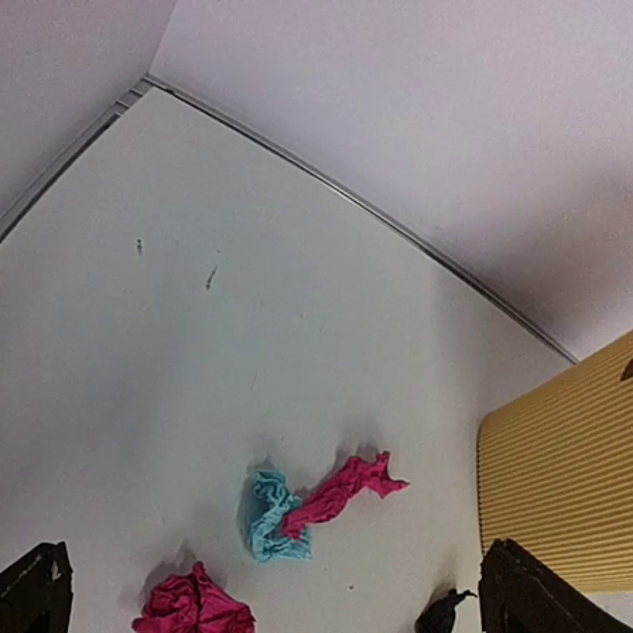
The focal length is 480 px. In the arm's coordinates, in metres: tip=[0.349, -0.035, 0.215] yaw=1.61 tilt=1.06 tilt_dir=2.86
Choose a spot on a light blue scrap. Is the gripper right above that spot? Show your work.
Light blue scrap: pixel (276, 500)
Going straight down, the gripper lands at: (108, 575)
Gap right in the image ~ 0.098 m
Gap up in the image ~ 0.055 m
Image right, in the arm's axes = (cos(yaw), sin(yaw)) = (cos(1.61), sin(1.61)) = (-0.039, 0.999)
Image up, in the arm's axes = (-sin(yaw), cos(yaw)) = (-0.999, -0.039)
Move = gap right * image right + gap up * image up = 0.098 * (-0.039, 0.999) + 0.055 * (-0.999, -0.039) = (-0.059, 0.096) m
Goal = tip + move = (0.349, -0.035) + (-0.059, 0.096) = (0.290, 0.061) m
Distance to move = sqrt((-0.059)**2 + 0.096**2) = 0.113 m
Lined up (within 0.02 m)? 0.113 >= 0.02, so no
